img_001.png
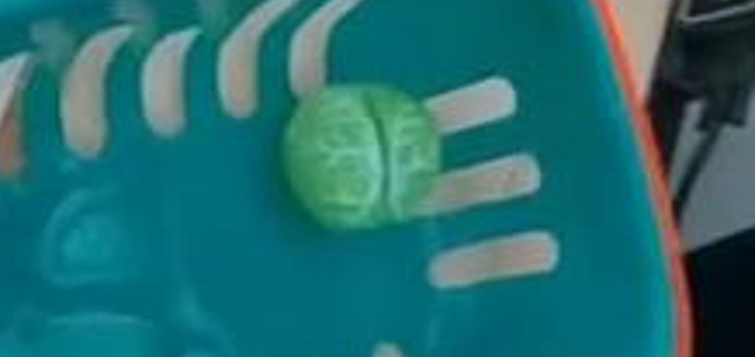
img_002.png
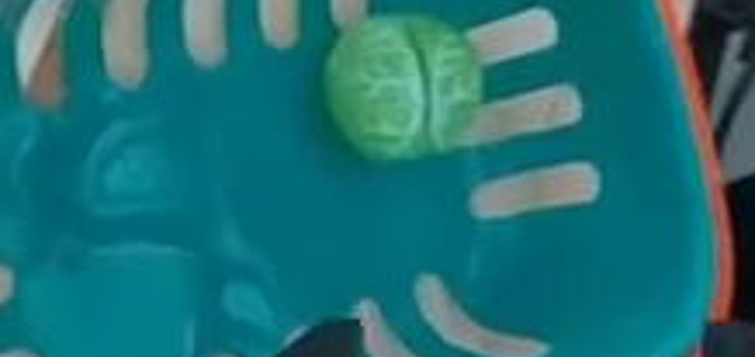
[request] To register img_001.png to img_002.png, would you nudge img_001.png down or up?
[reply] up
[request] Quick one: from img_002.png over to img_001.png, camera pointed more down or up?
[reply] up
